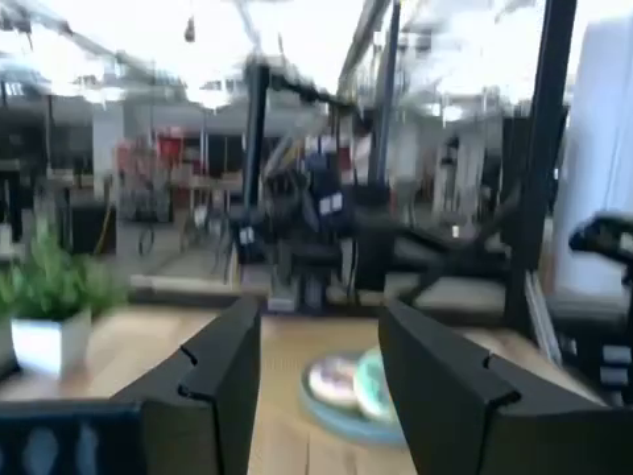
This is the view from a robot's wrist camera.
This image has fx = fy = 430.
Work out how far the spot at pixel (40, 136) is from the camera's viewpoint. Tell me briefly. 3.64m.
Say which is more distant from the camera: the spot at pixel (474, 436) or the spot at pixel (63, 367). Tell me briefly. Looks like the spot at pixel (63, 367).
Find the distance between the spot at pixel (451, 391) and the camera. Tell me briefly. About 0.07m from the camera.
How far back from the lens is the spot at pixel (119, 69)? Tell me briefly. Looks like 3.68m.
